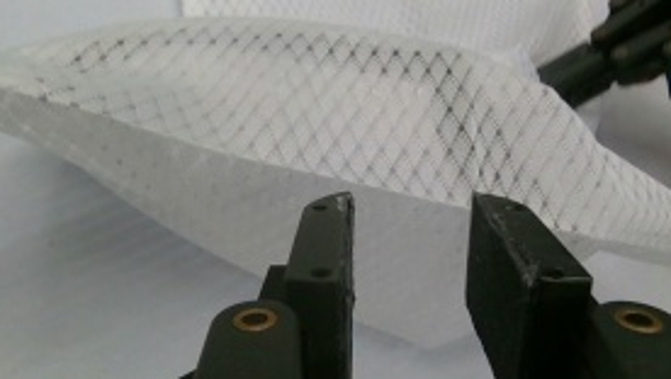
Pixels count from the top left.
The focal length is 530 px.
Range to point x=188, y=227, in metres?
0.173 metres

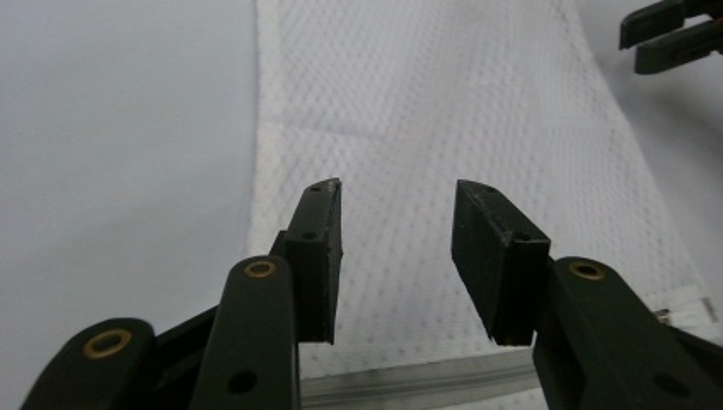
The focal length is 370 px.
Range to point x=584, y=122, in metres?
0.269 metres

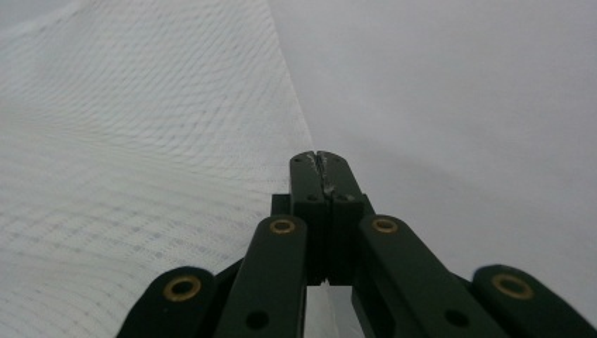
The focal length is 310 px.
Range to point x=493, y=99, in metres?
0.153 metres

